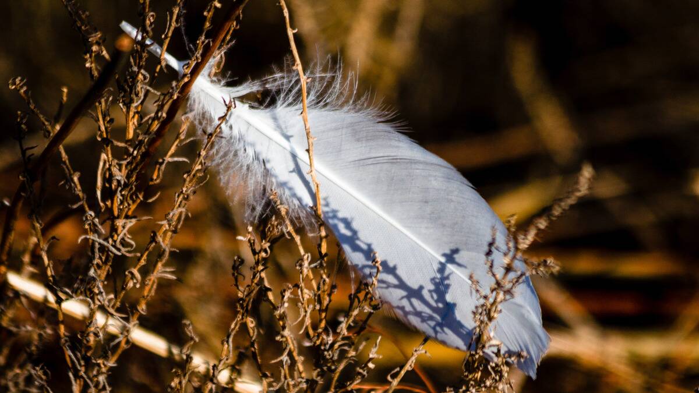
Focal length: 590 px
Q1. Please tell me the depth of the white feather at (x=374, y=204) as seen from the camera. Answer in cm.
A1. 13.6 centimetres

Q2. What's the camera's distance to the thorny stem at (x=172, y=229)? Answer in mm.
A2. 109 millimetres

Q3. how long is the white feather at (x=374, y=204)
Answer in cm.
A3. 11.8 centimetres

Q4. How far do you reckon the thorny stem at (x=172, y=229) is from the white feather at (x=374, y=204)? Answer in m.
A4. 0.047 metres

